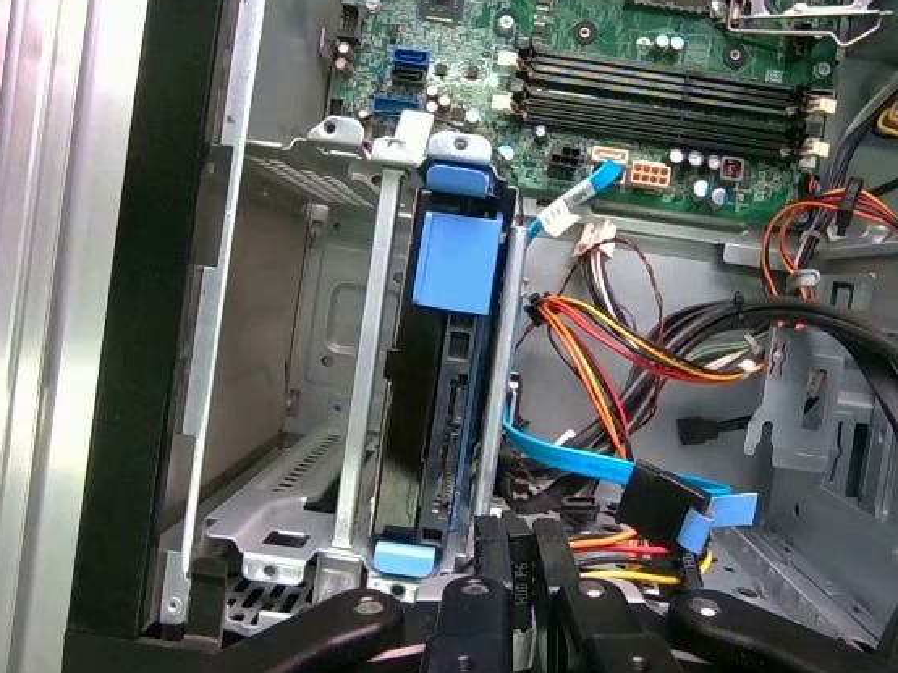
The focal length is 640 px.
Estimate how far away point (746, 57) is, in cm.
31.5
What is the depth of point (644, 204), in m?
0.32
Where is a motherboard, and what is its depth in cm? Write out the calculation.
Pixel: (557, 29)
Edge pixels: (334, 63), (834, 63)
Apparent size = 834 − 334 = 500 px
True size ≈ 24.5 cm
Depth = focal length × true size / apparent size = 640 × 24.5 / 500 = 31.4 cm
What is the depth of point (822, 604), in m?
0.24
